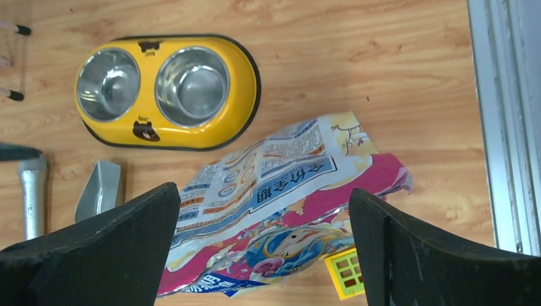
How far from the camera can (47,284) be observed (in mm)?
65

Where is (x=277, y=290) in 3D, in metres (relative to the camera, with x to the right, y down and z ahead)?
(0.012, 0.226, 0.506)

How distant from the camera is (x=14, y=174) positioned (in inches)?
26.05

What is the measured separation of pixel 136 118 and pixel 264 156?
314 mm

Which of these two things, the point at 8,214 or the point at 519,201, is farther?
the point at 8,214

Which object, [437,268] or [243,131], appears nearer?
[437,268]

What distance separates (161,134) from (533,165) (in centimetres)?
58.5

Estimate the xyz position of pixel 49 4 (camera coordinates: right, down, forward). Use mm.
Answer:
(-479, -322, 668)

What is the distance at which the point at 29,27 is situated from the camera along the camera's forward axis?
679 millimetres

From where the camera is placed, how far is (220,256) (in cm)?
22.6

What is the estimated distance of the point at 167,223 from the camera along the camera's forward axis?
0.439 feet

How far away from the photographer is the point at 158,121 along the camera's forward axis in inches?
20.87

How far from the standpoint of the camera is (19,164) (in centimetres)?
65.9

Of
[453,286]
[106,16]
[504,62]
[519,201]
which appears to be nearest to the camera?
[453,286]

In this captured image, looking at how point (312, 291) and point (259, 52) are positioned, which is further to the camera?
point (259, 52)

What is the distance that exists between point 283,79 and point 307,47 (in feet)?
0.22

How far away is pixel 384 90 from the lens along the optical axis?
485 millimetres

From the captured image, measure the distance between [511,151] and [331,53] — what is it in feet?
1.01

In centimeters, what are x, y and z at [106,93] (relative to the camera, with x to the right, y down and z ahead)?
(-31.6, -11.4, 59.5)

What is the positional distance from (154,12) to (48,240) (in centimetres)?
62.1

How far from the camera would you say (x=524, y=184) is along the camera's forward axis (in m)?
0.44

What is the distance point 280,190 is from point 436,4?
1.391 ft

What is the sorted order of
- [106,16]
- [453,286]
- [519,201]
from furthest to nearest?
1. [106,16]
2. [519,201]
3. [453,286]
